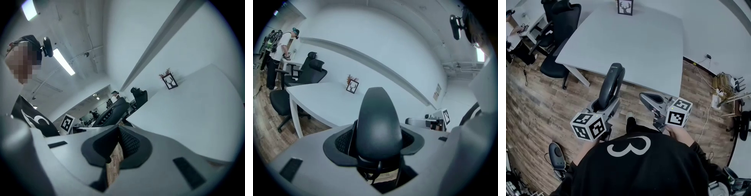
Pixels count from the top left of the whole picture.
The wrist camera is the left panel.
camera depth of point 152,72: 1004 millimeters.
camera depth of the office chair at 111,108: 196 millimeters.
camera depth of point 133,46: 821 millimeters.
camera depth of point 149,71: 1043 millimeters.
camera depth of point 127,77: 1574 millimeters.
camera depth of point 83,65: 1970 millimeters.
